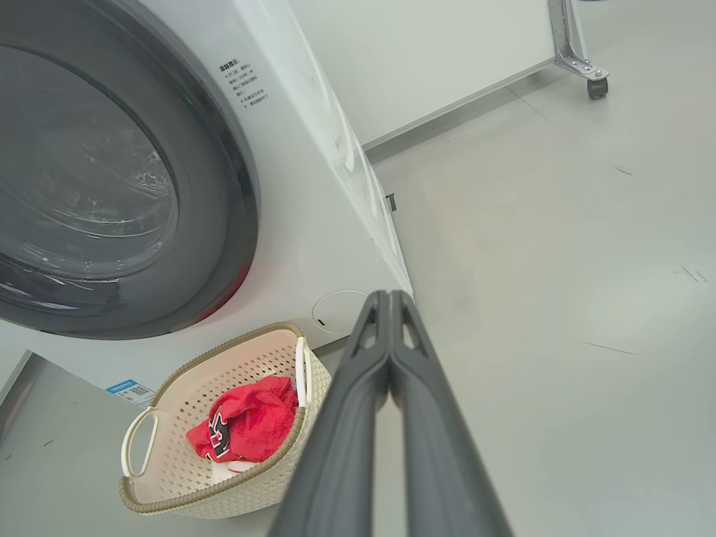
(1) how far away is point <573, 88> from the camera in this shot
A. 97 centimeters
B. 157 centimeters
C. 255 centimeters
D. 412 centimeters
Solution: A. 97 centimeters
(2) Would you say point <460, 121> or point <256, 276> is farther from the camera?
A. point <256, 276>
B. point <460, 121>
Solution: B. point <460, 121>
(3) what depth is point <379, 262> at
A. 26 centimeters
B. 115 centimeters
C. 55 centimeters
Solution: C. 55 centimeters
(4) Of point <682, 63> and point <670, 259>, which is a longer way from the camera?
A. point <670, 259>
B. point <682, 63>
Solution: B. point <682, 63>
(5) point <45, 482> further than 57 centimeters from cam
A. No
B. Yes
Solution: B. Yes
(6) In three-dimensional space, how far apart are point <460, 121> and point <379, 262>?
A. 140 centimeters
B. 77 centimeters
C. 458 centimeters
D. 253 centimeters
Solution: B. 77 centimeters
